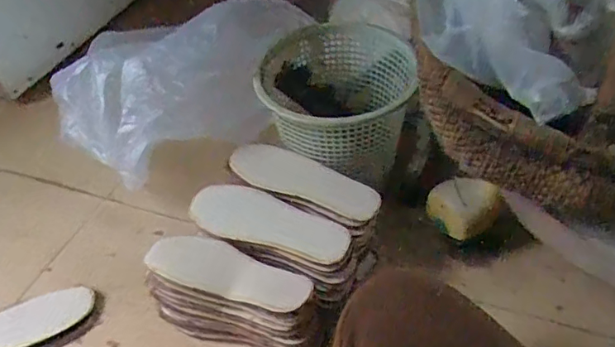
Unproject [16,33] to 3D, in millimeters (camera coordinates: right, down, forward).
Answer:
(-625, -300, 1129)

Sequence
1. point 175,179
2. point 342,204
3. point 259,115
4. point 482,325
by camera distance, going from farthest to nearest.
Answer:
point 175,179, point 259,115, point 342,204, point 482,325

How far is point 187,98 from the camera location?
776mm

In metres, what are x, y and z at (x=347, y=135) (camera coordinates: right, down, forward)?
(0.060, -0.057, 0.773)

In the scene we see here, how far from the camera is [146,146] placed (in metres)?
0.759

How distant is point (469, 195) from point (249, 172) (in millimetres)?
336

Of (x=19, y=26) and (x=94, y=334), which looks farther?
(x=19, y=26)

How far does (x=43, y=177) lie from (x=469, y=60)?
0.890 m

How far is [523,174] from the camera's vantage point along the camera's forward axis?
1.800 ft

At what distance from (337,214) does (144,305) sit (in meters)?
0.332

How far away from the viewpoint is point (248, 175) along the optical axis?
2.646 feet

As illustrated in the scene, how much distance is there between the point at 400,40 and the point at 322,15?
1.060ft

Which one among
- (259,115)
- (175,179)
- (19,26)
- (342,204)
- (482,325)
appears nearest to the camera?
(482,325)

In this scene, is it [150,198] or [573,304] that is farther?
[150,198]

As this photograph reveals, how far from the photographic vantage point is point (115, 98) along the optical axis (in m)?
0.823

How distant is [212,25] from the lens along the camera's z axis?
0.728 metres

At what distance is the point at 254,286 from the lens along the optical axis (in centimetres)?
67.2

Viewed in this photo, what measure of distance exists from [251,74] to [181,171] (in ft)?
0.854

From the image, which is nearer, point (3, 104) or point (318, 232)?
point (318, 232)

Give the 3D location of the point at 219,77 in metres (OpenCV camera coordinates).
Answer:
(-0.132, -0.144, 0.782)

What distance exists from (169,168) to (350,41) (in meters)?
0.400

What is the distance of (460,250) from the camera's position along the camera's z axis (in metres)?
0.827

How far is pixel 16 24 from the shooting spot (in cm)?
112.5
